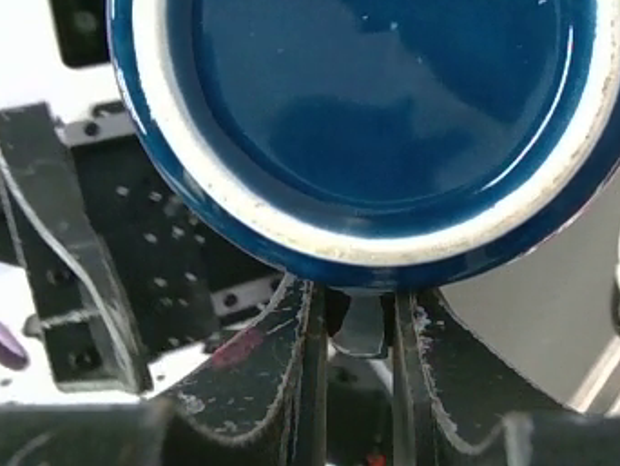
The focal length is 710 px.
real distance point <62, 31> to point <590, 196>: 0.235 metres
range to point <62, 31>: 0.277 metres
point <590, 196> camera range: 0.099 metres
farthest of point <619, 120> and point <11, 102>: point <11, 102>
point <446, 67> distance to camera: 0.101 metres
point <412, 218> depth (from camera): 0.105 metres
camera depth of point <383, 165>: 0.107 metres
